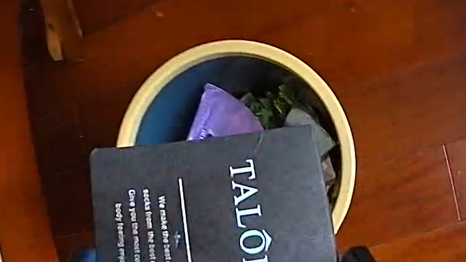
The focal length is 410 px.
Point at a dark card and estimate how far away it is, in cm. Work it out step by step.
Location: (214, 236)
Edges: (97, 249), (331, 223)
Size in the image = sqrt((331 - 97)**2 + (249 - 223)**2) = 235 px
True size ~ 6.9 cm
Depth = focal length * true size / size in the image = 410 * 6.9 / 235 = 12.0 cm
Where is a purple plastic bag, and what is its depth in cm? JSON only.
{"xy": [221, 115], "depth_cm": 45.4}
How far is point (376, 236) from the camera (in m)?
0.57
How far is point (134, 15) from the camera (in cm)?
67.7
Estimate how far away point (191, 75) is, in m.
0.42
